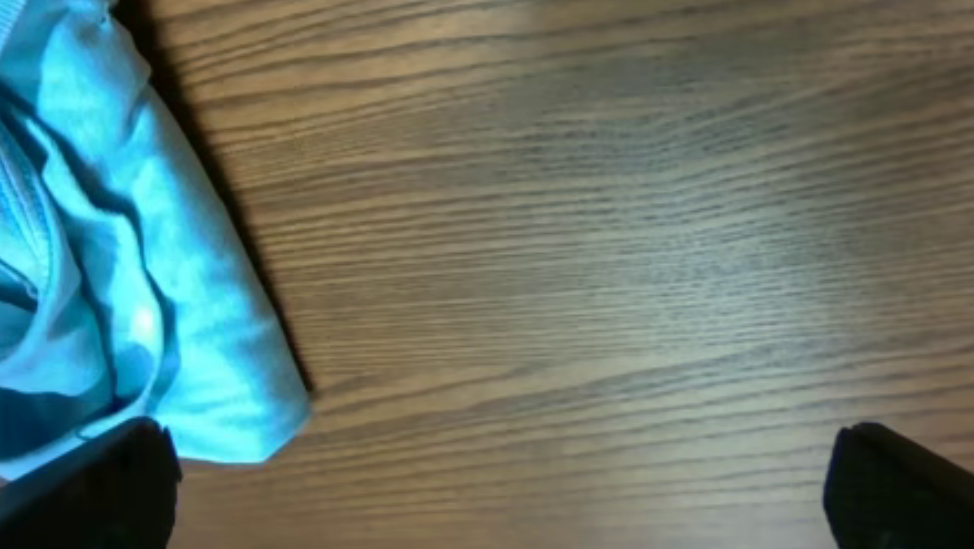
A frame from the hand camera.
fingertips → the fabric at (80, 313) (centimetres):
20.4
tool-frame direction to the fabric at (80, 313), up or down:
down
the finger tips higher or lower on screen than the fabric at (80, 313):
lower
